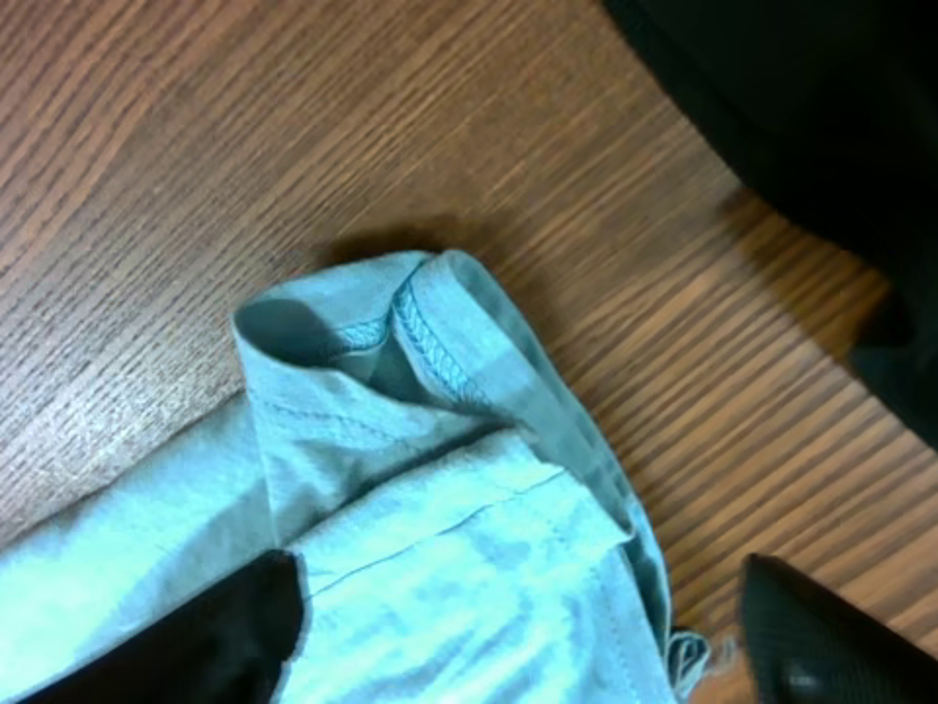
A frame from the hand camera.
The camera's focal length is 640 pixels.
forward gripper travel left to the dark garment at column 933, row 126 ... 8cm
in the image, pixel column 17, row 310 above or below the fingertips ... above
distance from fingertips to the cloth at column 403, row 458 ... 7cm
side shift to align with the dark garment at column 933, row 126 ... right by 9cm
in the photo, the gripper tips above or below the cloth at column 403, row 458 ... below
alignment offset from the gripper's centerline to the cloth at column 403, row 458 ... left by 3cm, down by 2cm
